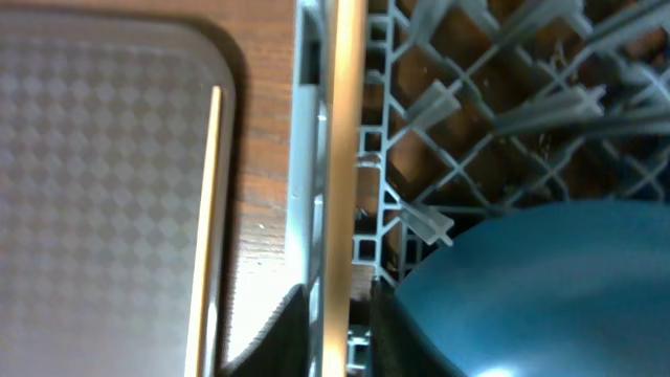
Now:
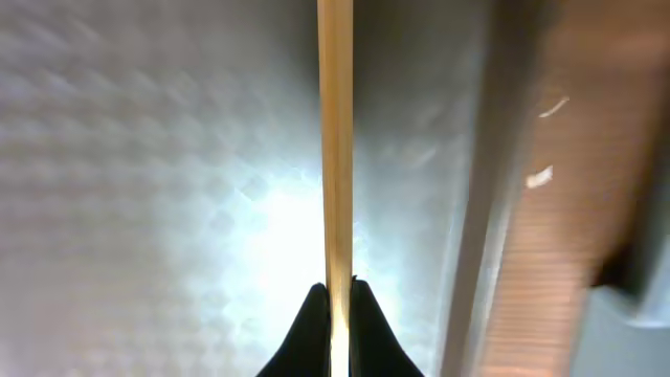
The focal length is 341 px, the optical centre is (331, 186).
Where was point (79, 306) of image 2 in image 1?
out of view
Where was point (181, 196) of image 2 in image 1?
[38, 254]
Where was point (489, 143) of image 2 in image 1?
[232, 241]
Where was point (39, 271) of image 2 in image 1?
out of view
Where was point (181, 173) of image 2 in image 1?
[42, 238]
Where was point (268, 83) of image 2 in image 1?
[104, 189]
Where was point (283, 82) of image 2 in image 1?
[112, 190]
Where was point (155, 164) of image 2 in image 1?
[26, 231]
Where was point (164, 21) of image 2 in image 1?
[52, 149]
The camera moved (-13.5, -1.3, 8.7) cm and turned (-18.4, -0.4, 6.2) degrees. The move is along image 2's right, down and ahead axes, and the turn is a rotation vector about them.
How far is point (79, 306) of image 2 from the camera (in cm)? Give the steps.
In image 1: out of view, so can't triangulate
Depth by eye ≈ 19.1 cm
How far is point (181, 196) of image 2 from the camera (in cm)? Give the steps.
In image 1: (38, 254)
Lens distortion: small
Without the rotation = (38, 254) rotated by (18.4, 0.4, -6.2) degrees = (52, 174)
Shift in x = 52 - 181 = -129 px
Pixels from centre = 52 - 331 = -279 px
Depth = (focal length * move right - pixels from centre * move ahead) / shift = (341 * (-13.5) - (-279) * 8.7) / (-129) = (-4603.5 - (-2427.3)) / (-129) = -2176.2 / (-129) = 16.9 cm
